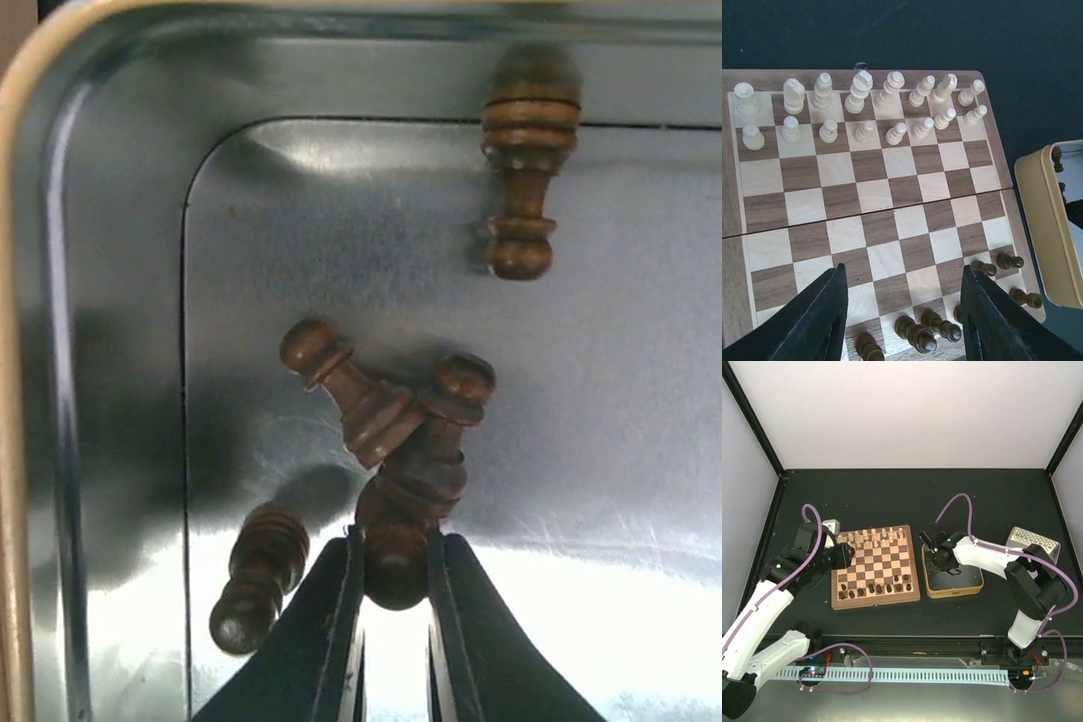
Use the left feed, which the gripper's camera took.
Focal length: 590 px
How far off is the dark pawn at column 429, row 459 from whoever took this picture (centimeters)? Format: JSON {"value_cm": 11}
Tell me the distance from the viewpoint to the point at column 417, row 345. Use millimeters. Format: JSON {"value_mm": 111}
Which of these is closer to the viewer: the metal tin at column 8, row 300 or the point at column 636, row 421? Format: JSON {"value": "metal tin at column 8, row 300"}
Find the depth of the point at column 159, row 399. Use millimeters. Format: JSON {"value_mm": 102}
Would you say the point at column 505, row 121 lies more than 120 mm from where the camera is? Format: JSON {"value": false}
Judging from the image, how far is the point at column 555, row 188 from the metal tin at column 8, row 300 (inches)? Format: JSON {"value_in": 3}
